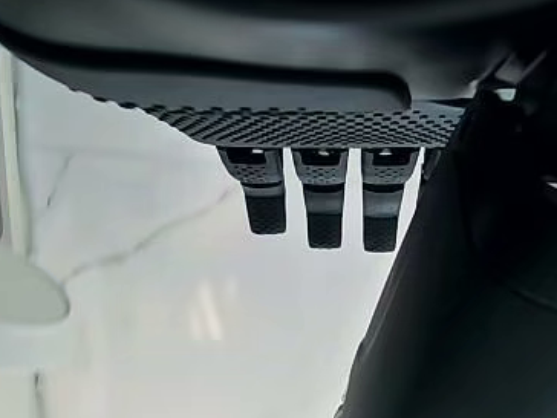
The spot at (361,46) appears at a camera distance of 6.0cm.
The range from the camera to the spot at (164,137) is 72.9cm.
The actual distance between the spot at (554,351) and the spot at (534,408) is close to 1.1cm.
The spot at (130,74) and the spot at (164,137) sit about 67.6cm from each other.
The distance from the camera to the spot at (534,408) is 6.1cm.
